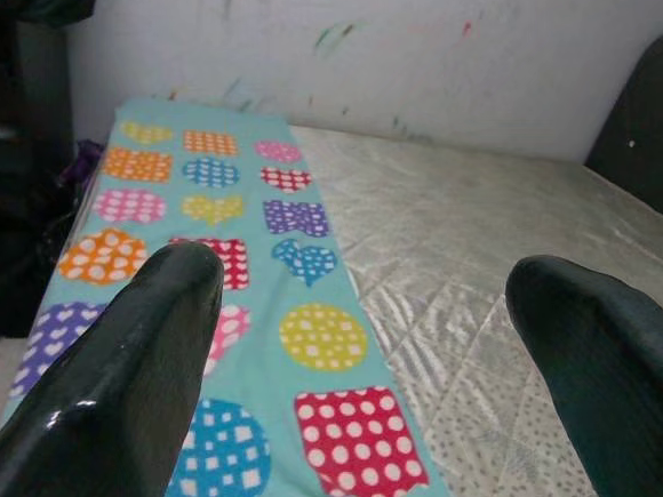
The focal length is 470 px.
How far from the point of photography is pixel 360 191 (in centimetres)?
116.4

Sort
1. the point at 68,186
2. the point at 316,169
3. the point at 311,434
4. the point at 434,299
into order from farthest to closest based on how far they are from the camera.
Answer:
the point at 316,169
the point at 68,186
the point at 434,299
the point at 311,434

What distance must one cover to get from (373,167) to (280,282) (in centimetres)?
65.9

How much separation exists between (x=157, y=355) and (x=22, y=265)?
3.722 ft

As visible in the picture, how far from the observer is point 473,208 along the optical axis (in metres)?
1.24

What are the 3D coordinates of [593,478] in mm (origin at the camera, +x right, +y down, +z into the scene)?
(42, 37, 75)

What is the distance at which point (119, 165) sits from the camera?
96.2 centimetres

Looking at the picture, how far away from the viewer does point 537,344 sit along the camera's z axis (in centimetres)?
9.2

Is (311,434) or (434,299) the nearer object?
(311,434)

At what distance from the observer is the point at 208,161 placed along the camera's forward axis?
1084 mm

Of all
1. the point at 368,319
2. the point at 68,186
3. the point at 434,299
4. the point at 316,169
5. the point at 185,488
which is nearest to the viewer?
the point at 185,488

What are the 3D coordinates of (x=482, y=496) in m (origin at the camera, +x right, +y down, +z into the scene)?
(0.173, 0.283, 0.532)

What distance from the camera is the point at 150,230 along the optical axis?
2.640 feet

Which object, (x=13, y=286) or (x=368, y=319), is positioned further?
(x=13, y=286)

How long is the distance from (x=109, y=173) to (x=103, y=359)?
0.97 meters

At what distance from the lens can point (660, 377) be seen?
0.06 metres

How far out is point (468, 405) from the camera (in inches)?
25.38

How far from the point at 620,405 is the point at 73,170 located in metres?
1.34

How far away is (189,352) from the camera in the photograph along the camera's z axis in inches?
3.28

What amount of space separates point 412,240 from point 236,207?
1.248 ft

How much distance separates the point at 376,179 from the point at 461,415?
75.3cm

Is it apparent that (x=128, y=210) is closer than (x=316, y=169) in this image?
Yes

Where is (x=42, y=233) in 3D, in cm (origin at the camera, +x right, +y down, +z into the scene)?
(-61.6, -3.2, 99.2)
